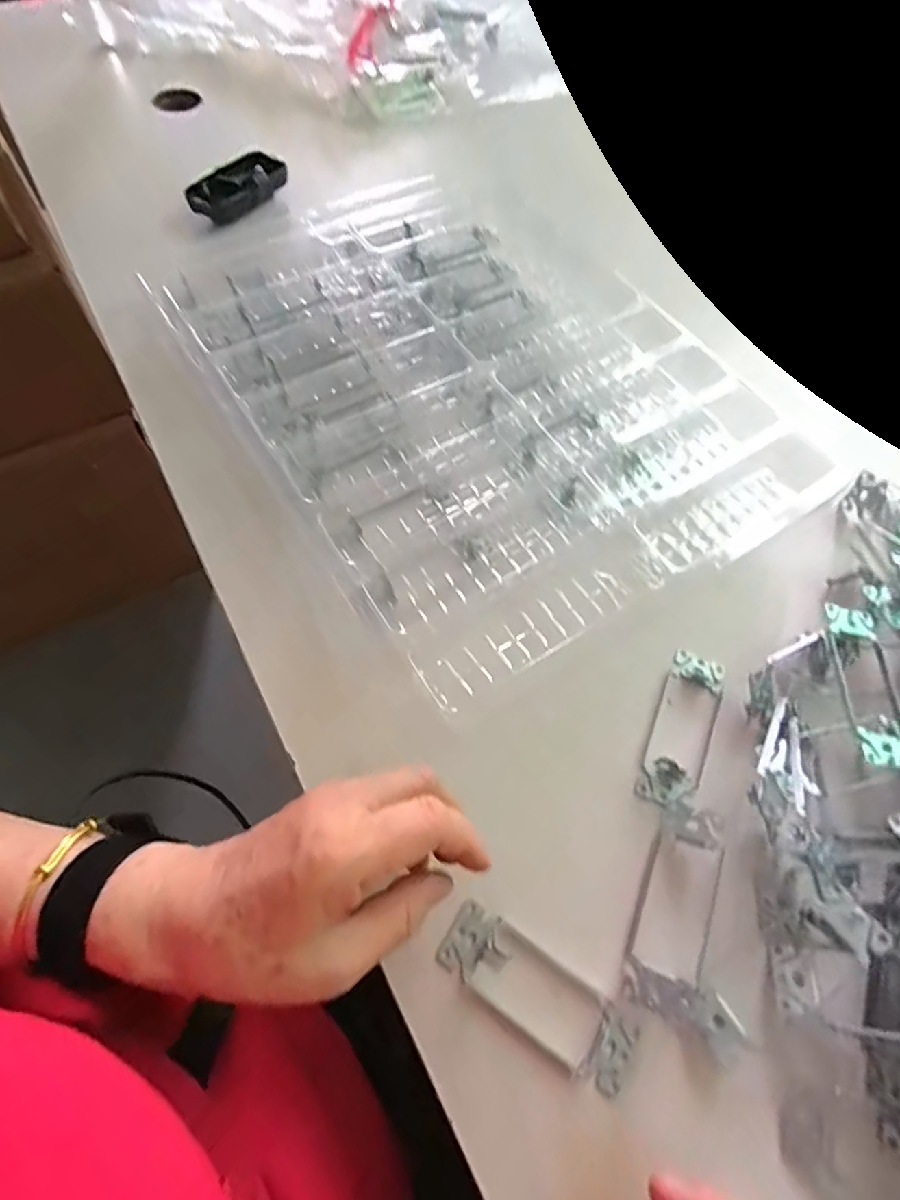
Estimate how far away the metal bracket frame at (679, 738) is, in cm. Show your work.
Edges: (702, 658), (660, 807)
Physical span ≈ 9.8 cm
Span in the image = √((702 - 660)² + (807 - 658)²) = 155 px
Focal length ≈ 550 px
Depth = focal length × physical span / span in the image = 550 × 9.8 / 155 = 34.8 cm
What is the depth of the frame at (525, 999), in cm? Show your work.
Edges: (451, 922), (628, 1066)
Physical span ≈ 11.6 cm
Span in the image = √((628 - 451)² + (1066 - 922)²) = 228 px
Depth = focal length × physical span / span in the image = 550 × 11.6 / 228 = 28.0 cm
